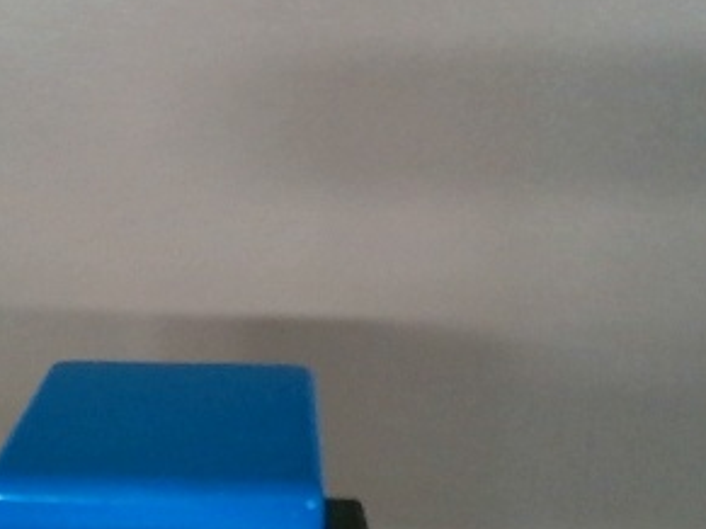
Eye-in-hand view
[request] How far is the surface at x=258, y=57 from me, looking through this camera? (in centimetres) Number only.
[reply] 21.0
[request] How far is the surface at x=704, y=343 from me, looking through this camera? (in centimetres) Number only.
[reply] 23.5
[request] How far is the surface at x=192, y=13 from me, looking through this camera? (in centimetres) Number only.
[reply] 20.6
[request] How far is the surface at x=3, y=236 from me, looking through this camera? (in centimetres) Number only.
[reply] 22.0
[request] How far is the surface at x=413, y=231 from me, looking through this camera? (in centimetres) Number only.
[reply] 22.4
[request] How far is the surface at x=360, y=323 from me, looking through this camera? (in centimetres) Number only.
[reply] 23.0
